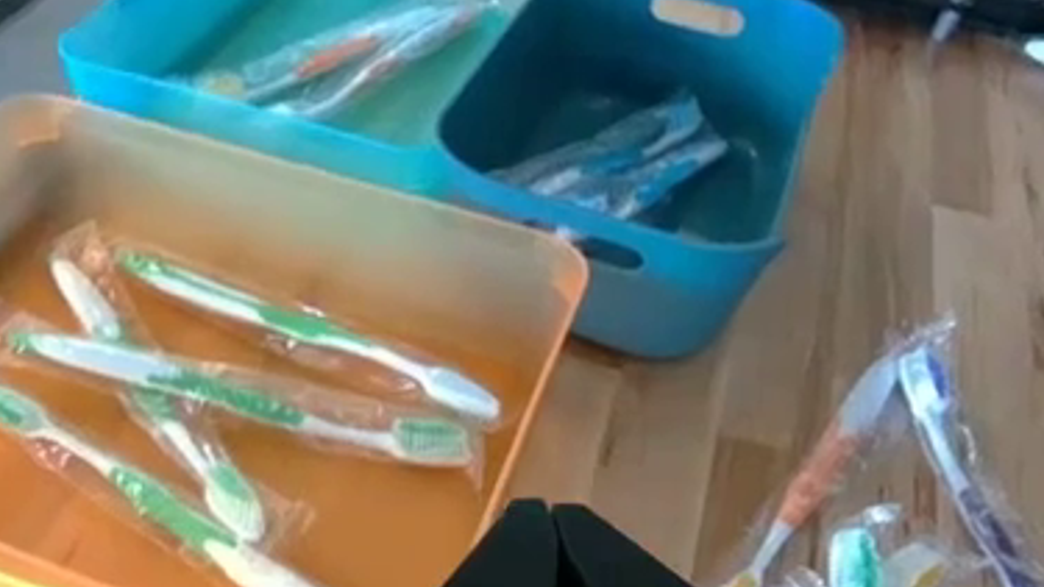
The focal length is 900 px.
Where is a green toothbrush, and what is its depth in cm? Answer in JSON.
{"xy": [424, 438], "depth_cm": 34.0}
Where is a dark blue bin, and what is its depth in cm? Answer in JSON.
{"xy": [636, 29], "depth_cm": 47.2}
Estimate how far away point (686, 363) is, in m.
0.390
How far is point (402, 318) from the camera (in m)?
0.385
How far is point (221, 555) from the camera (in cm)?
30.7
